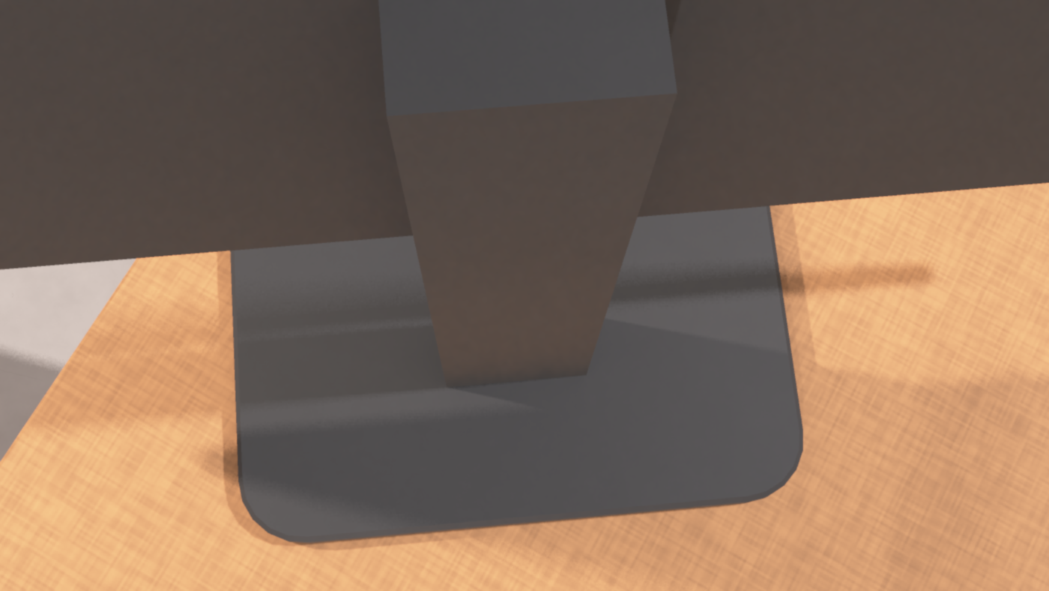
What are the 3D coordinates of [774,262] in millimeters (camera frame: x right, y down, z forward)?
(101, -13, 517)

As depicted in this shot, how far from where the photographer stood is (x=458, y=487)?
49.1cm

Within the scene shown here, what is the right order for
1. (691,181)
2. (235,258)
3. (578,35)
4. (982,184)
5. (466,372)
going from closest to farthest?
(578,35)
(691,181)
(982,184)
(466,372)
(235,258)

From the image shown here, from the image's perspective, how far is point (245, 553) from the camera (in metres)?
0.493

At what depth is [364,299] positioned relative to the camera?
51.0 centimetres

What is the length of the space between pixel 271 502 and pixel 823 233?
247 millimetres

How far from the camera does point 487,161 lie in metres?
0.268

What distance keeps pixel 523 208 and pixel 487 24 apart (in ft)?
0.208

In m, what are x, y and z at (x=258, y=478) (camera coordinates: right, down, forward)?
(-0.102, 0.070, 0.491)

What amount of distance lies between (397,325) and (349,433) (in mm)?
46

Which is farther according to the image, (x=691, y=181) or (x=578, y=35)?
(x=691, y=181)

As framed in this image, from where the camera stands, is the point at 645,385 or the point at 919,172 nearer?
the point at 919,172

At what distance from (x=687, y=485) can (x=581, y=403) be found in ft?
0.170

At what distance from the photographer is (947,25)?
287mm

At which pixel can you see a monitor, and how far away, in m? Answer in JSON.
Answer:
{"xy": [500, 220], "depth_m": 0.307}

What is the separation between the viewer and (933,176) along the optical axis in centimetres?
38.9

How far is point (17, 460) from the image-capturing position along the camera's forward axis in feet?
1.643

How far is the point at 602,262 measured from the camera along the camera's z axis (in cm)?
35.1
